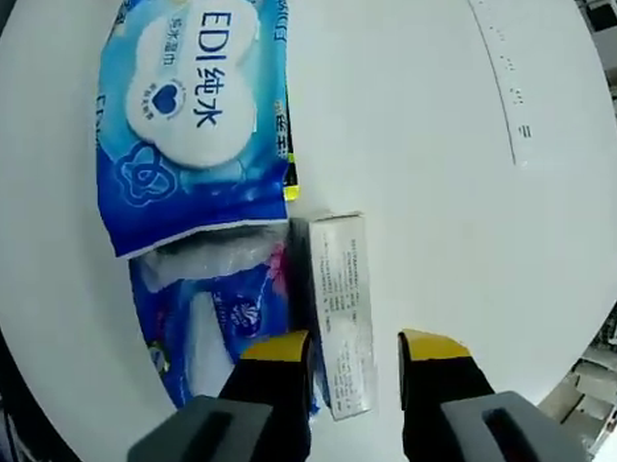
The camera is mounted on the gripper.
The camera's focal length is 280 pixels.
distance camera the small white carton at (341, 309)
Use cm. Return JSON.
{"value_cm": 12.8}

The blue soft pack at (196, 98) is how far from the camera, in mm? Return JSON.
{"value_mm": 124}

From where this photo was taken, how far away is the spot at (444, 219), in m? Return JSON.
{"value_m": 0.210}

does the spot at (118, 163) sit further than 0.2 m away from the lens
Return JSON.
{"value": false}

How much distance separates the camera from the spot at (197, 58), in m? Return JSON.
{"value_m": 0.121}

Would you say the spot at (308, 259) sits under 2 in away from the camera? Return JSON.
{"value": false}

